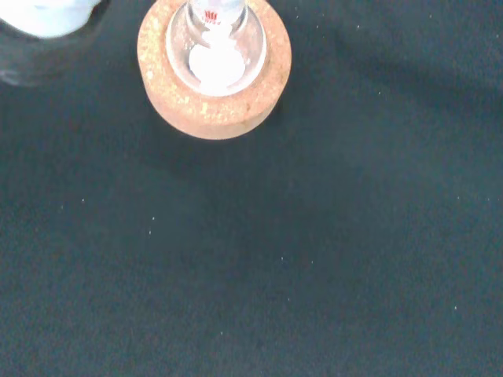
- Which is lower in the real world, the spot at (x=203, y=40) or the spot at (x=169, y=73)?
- the spot at (x=169, y=73)
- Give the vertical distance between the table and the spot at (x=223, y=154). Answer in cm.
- 0.0 centimetres
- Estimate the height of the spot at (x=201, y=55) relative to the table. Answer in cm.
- 4.2 centimetres
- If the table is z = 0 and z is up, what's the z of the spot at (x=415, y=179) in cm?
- 0.0 centimetres
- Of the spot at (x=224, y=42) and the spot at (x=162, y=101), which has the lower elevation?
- the spot at (x=162, y=101)
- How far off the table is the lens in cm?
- 25.9 centimetres
